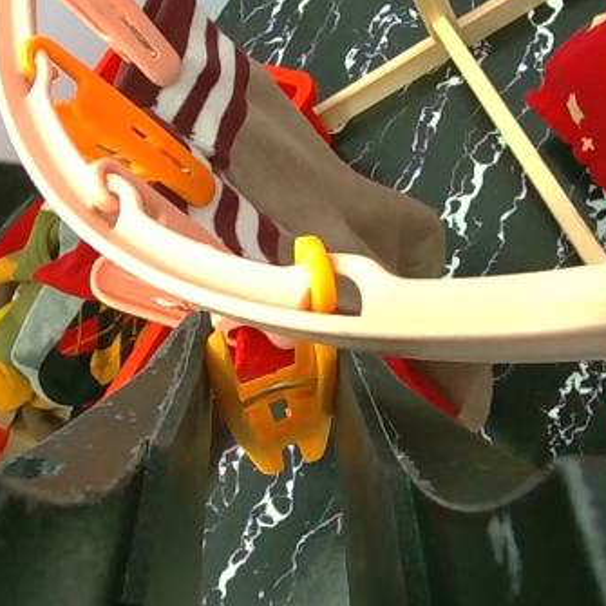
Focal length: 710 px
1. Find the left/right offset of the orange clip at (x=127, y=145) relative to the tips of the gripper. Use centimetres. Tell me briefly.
3.7 cm left, more or less.
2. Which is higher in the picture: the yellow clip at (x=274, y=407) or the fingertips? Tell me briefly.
In the picture, the fingertips appear higher than the yellow clip at (x=274, y=407).
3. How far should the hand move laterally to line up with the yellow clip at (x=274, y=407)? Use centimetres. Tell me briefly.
0.1 cm left, approximately.
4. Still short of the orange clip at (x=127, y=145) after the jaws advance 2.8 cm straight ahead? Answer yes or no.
Yes.
